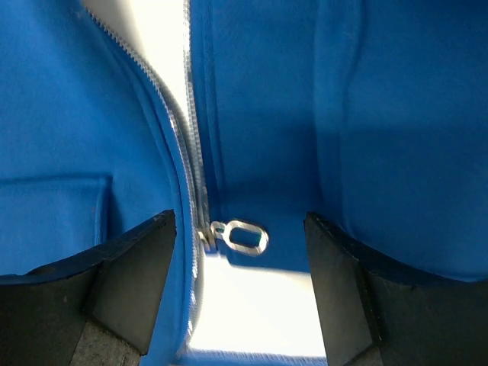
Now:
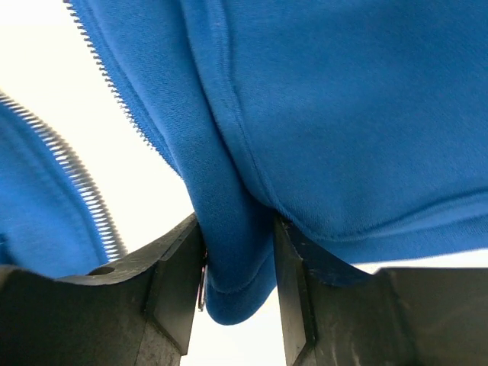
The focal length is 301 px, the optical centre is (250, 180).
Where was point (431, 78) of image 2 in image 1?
out of view
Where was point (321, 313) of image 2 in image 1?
on the gripper
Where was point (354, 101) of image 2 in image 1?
out of view
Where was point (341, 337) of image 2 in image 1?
on the gripper
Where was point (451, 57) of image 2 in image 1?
out of view
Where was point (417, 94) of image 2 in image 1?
out of view
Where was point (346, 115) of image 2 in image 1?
out of view
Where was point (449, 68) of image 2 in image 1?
out of view
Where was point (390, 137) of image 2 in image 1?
out of view
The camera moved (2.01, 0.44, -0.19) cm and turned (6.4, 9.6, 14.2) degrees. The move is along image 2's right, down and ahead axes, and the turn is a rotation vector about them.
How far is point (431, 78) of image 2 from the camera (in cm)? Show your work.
Same point in image 1: out of view, so can't triangulate
Estimated depth ≈ 11.1 cm
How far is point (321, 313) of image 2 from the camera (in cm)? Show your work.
Same point in image 1: it moves with the camera, so can't triangulate
Estimated depth ≈ 5.2 cm
